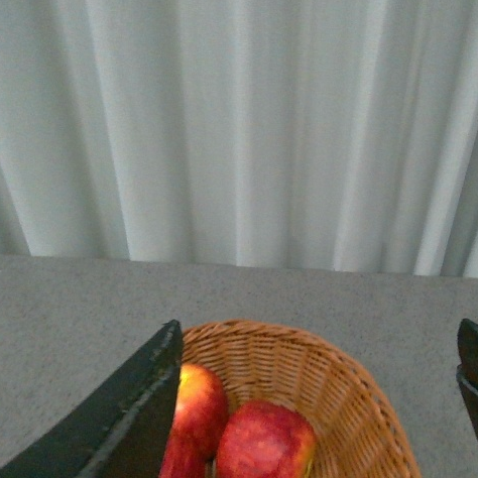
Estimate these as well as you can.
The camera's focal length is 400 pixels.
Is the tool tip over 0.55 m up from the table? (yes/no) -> No
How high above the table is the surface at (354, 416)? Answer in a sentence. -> It's 0.047 m up.
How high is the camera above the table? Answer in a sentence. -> The camera is at 0.324 m.
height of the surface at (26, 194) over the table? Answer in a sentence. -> It's 0.101 m up.
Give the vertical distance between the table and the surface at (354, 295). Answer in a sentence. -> It's 0.000 m up.
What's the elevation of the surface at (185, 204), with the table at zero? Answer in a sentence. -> It's 0.079 m up.
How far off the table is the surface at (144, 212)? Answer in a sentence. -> It's 0.080 m up.
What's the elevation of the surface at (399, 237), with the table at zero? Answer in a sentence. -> Its height is 0.042 m.
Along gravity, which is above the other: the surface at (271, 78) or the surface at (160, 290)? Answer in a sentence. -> It's the surface at (271, 78).
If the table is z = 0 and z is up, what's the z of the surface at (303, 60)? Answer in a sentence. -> Its height is 0.274 m.
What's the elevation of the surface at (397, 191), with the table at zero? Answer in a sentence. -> Its height is 0.112 m.
